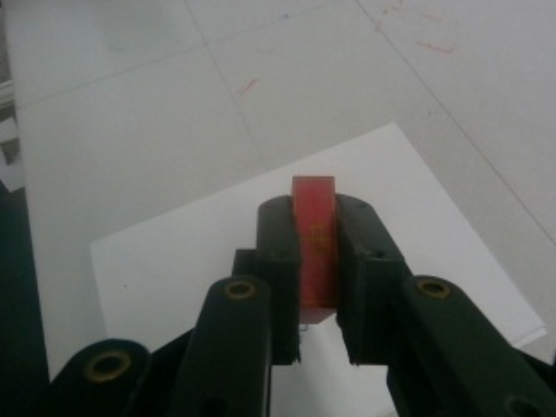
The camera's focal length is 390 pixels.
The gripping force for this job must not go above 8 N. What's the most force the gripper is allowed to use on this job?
8 N
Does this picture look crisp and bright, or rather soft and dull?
It looks rather soft and dull, with muted lighting.
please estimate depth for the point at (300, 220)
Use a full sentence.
The point at (300, 220) is at a depth of 9.8 centimetres.
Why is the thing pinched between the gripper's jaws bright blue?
It isn't blue; it's red.
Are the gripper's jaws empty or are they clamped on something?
They are clamped on a block.
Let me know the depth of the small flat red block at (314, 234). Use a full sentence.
From the lens, the small flat red block at (314, 234) is about 9.6 centimetres away.
